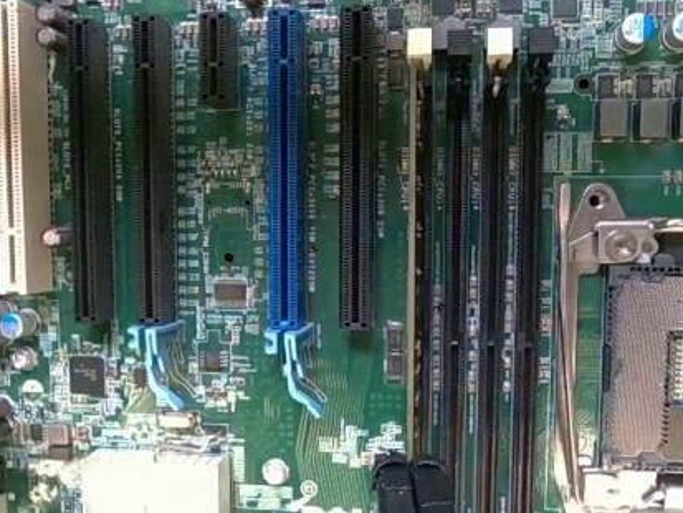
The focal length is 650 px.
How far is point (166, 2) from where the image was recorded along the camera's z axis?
200 millimetres

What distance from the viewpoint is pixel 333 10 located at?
0.632ft

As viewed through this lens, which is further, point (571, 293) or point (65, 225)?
point (65, 225)

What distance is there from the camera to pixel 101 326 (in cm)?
20.6

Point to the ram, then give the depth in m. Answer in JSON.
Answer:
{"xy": [417, 249], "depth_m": 0.187}

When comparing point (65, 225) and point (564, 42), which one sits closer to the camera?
point (564, 42)

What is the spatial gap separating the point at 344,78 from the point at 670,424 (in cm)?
13.5

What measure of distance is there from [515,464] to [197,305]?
0.106m

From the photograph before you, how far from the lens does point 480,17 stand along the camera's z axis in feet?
0.613

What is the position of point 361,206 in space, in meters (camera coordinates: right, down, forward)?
(0.006, -0.014, 0.189)

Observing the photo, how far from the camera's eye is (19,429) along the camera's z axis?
0.691 feet

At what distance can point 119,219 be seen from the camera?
0.664 feet

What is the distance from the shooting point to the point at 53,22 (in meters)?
0.195

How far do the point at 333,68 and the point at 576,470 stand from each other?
0.136 meters

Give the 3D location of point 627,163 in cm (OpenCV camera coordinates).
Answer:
(8.0, -2.6, 18.1)

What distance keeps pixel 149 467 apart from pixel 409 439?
7.9 cm

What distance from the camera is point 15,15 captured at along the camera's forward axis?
0.623 ft
